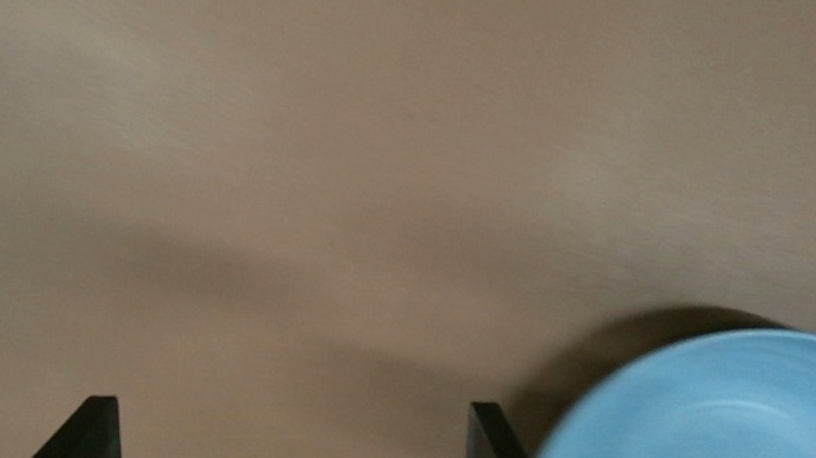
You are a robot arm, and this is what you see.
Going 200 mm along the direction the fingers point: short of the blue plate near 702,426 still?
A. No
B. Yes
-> A
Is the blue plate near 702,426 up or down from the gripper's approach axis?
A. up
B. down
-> B
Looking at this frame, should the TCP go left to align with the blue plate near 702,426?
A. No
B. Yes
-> A
